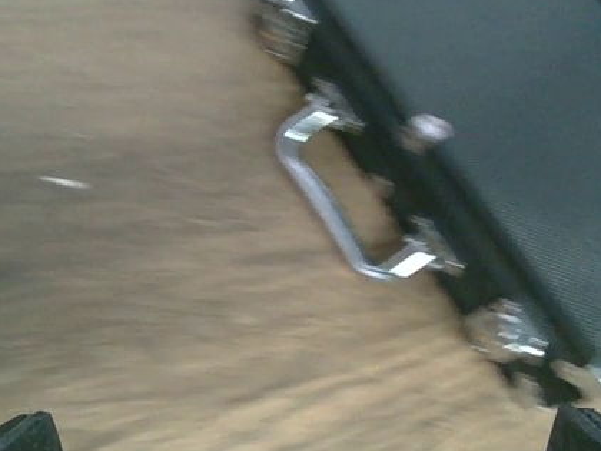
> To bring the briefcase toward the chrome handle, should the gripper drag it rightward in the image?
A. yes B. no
B.
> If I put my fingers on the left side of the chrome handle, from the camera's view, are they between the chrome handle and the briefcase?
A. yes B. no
B.
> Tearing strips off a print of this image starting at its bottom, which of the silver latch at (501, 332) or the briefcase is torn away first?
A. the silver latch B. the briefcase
A.
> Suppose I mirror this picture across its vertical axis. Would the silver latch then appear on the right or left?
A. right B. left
B.
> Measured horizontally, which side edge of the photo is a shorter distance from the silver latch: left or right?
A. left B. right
B.
